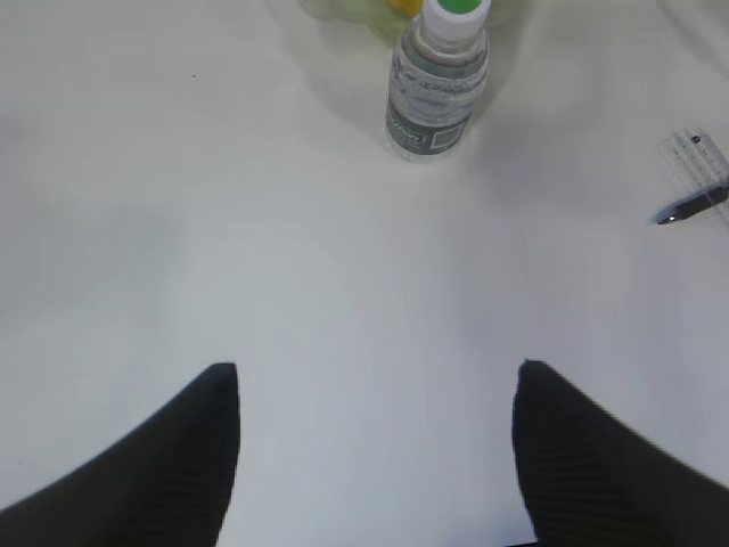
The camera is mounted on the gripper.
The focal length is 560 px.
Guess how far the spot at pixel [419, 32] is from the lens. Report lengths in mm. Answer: Approximately 301 millimeters.
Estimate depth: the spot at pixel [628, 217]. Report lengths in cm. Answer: Approximately 43.6 centimeters.
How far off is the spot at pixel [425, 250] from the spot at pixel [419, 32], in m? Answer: Approximately 0.176 meters.
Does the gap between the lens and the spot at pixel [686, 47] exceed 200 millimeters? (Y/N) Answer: Y.
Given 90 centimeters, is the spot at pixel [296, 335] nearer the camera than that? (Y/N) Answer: Y.
